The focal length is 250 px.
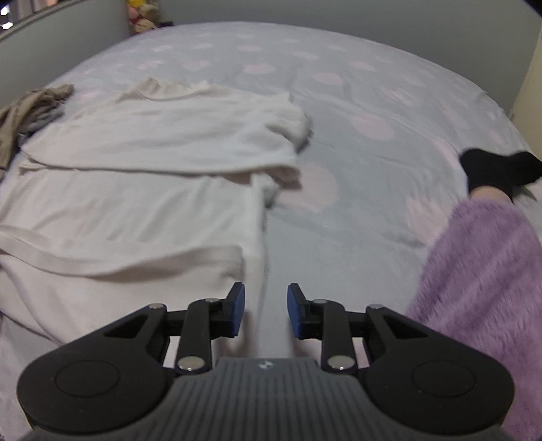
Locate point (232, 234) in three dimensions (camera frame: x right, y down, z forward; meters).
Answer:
(-0.035, 0.012, 0.230)

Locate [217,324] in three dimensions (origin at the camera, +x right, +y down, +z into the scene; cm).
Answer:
(-2.0, 3.8, 8.8)

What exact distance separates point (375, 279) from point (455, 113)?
0.525m

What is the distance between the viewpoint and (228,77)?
45.3 centimetres

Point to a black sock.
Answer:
[493,169]

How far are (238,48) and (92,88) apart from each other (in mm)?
413

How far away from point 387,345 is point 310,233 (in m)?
0.181

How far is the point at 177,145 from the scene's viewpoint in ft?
1.006

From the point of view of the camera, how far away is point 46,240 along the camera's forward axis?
8.23 inches

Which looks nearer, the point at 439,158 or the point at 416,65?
the point at 439,158

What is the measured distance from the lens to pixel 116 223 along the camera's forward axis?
0.230 metres

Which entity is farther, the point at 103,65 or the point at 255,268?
the point at 103,65

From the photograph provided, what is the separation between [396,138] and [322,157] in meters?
0.146

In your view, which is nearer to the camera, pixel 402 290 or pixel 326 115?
pixel 402 290

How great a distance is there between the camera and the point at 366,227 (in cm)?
24.9

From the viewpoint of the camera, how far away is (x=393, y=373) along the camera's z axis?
4.8 centimetres

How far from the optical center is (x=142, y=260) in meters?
0.207

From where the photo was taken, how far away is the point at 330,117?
0.368m
